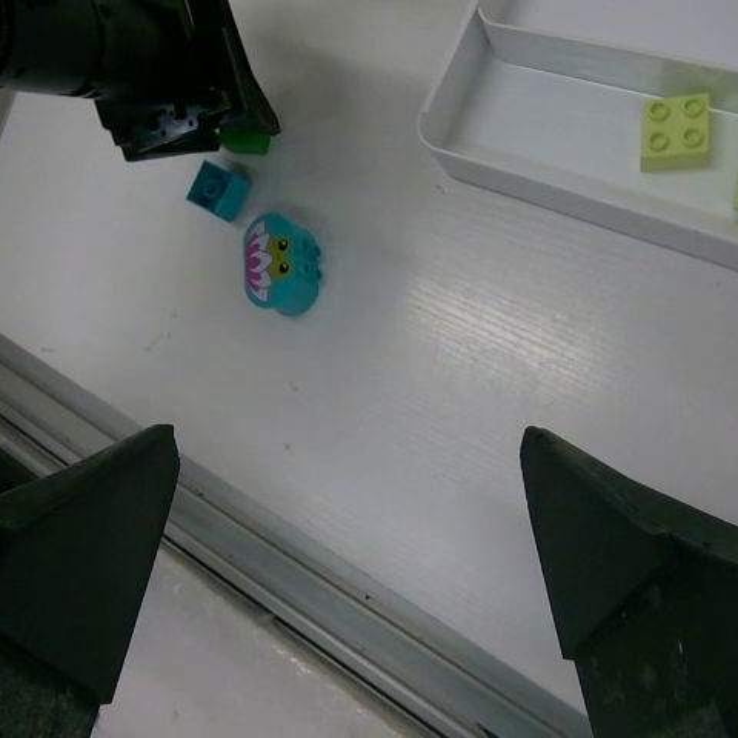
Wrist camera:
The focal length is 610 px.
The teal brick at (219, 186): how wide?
3.8 cm.
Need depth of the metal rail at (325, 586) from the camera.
39.4 cm.
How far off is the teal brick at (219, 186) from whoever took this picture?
42.0 cm.
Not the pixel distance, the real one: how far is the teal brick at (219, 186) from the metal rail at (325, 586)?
28.1 cm.
